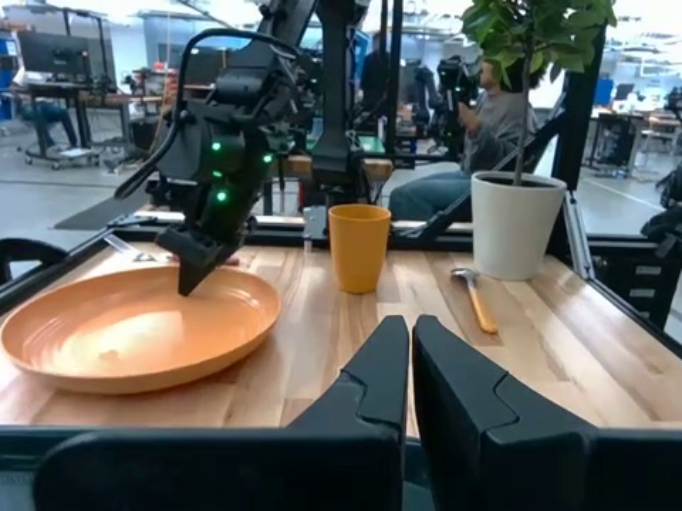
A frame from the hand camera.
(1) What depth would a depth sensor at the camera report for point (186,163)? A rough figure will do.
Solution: 19 inches
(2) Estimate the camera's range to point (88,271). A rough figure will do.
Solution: 25 inches
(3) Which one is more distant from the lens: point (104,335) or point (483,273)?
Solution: point (483,273)
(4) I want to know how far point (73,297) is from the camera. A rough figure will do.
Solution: 21 inches
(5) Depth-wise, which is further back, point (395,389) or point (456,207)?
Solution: point (456,207)
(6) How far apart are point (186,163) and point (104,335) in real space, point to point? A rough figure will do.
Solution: 8 inches
